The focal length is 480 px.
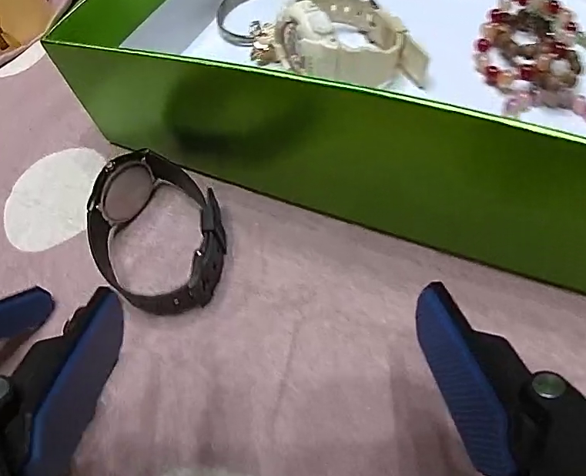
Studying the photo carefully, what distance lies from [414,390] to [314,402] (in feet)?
0.109

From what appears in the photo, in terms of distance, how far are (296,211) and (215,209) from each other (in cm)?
3.4

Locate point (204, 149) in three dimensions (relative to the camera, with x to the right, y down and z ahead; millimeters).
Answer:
(-37, -36, 191)

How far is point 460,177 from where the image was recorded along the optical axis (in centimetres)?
12.9

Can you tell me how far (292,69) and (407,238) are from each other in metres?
0.104

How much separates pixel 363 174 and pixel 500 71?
4.18 inches

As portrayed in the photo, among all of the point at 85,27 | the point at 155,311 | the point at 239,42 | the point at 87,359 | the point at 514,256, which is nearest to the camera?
the point at 87,359

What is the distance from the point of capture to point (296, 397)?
0.157 meters

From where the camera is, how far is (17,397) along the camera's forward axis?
7.4cm

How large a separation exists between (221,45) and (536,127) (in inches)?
8.37

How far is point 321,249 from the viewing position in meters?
0.184

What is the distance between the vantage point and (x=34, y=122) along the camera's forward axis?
273 mm

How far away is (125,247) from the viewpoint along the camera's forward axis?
0.204 metres

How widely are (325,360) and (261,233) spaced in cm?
6.0

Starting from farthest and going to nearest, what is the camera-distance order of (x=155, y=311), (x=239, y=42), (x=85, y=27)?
(x=239, y=42)
(x=85, y=27)
(x=155, y=311)

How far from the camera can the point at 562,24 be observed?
0.193m

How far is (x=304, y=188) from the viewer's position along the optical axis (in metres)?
0.179

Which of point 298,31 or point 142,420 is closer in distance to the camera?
point 142,420

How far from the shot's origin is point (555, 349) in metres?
0.143

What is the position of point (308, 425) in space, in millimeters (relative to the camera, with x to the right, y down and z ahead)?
(6, 63, 150)

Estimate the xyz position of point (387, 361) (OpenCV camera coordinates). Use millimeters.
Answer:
(32, 43, 156)

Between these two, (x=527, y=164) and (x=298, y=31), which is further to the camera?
(x=298, y=31)
